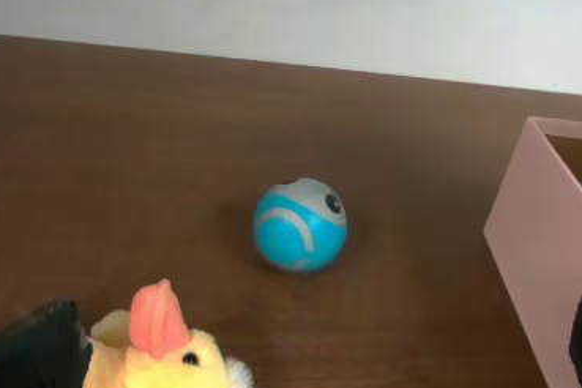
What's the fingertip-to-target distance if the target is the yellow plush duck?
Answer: 145 millimetres
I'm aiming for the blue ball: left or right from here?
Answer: Left
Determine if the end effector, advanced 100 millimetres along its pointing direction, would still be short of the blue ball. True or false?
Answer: True
